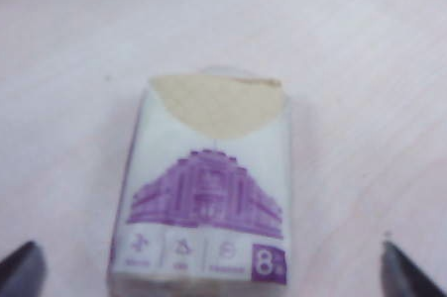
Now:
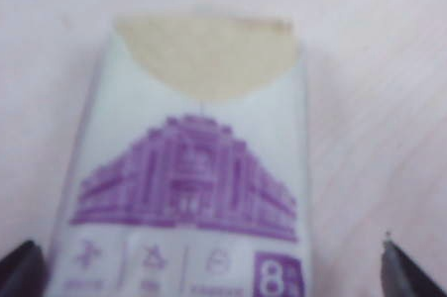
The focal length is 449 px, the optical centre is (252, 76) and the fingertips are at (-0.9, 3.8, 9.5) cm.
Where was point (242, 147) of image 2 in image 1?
[243, 172]
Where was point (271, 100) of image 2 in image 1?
[266, 137]
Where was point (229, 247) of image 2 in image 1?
[235, 241]
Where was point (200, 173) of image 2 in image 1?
[215, 190]
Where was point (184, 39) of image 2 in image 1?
[204, 93]
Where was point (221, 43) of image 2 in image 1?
[230, 96]
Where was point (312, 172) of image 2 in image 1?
[297, 193]
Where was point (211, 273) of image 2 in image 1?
[223, 258]
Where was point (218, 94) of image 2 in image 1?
[226, 134]
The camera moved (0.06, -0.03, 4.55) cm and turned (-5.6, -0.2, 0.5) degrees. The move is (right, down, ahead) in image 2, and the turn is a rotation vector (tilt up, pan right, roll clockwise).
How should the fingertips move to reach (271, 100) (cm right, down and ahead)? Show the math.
Match in image 1: (266, 137)
Lens distortion: small
Corrected for the turn = (266, 137) rotated by (5.6, 0.2, -0.5) degrees = (268, 93)
Disparity in y = 93 − 100 = -7 px, too small to triangulate
Estimated depth ≈ 11.4 cm
Right of the camera = (x − centre x) × depth / focal length = (271 − 252) × 11.4 / 449 = 0.5 cm
Down from the camera = (y − centre y) × depth / focal length = (100 − 76) × 11.4 / 449 = 0.6 cm
From the fingertips = (right, down, depth) − fingertips = (0.5, 0.6, 11.4) − (-0.9, 3.8, 9.5) = (1.4, -3.2, 1.9) cm
Would the fingertips close on that exact spot? no
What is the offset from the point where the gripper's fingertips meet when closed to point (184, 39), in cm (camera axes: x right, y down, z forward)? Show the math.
Match in image 1: (204, 93)
Lens distortion: small
Corrected for the turn = (204, 93) rotated by (5.6, 0.2, -0.5) degrees = (205, 49)
Disparity in x = 205 − 184 = 21 px
Pixels from centre = 205 − 252 = -47 px
Depth = (focal length × move right − pixels from centre × move ahead) / disparity = (449 × 0.06 − (-47) × 4.55) / 21 = (26.94 − (-213.85)) / 21 = 240.79 / 21 = 11.5 cm
Right of the camera = (x − centre x) × depth / focal length = (184 − 252) × 11.5 / 449 = -1.7 cm
Down from the camera = (y − centre y) × depth / focal length = (39 − 76) × 11.5 / 449 = -0.9 cm
From the fingertips = (right, down, depth) − fingertips = (-1.7, -0.9, 11.5) − (-0.9, 3.8, 9.5) = (-0.8, -4.7, 2.0) cm
Would the fingertips close on that exact spot? no
